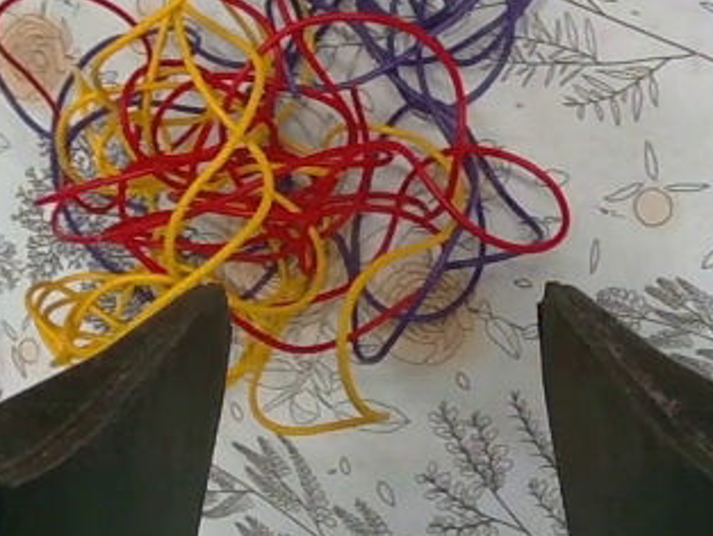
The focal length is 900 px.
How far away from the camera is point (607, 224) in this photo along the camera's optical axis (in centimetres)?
21.9

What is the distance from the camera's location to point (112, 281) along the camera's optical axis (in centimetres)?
25.2

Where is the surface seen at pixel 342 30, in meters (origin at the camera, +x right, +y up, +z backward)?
(-0.004, 0.065, -0.241)

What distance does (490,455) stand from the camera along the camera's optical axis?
231mm

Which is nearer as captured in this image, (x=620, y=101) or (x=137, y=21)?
(x=620, y=101)

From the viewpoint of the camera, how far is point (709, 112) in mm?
210

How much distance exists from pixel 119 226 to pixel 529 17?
0.406ft

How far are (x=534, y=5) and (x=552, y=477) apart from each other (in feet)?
0.391

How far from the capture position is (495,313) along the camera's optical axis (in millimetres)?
230

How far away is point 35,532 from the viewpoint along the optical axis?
7.3cm

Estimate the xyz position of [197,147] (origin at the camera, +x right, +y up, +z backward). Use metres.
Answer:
(-0.043, 0.033, -0.244)

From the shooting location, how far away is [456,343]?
23.3cm

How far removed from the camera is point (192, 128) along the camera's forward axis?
0.818ft

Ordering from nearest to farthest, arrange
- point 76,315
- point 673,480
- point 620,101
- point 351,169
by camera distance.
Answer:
point 673,480 → point 620,101 → point 351,169 → point 76,315

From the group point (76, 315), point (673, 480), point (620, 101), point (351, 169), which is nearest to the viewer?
point (673, 480)

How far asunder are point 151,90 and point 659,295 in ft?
0.475

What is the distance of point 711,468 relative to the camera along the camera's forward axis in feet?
0.244

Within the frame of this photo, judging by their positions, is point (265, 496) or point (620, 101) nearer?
point (620, 101)

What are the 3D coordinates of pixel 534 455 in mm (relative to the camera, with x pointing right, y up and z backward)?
(45, -47, -228)

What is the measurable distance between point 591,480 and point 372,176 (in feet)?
0.449

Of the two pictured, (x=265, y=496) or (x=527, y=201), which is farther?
(x=265, y=496)

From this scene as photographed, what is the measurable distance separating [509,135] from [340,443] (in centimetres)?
9.3

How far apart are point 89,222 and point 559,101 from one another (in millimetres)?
142
